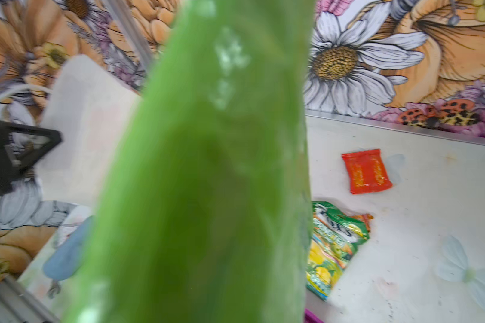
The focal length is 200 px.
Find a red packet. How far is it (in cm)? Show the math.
Pixel: (366, 172)
Opposite edges: (362, 151), (372, 192)
Span in the image = sqrt((372 - 362)^2 + (192 - 151)^2) = 42 px
Physical span ≈ 10.0 cm
Distance = focal length * physical span / span in the image = 200 * 10.0 / 42 = 47.6 cm
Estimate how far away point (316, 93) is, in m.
0.577
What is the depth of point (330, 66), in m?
0.501
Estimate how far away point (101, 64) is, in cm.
61.9
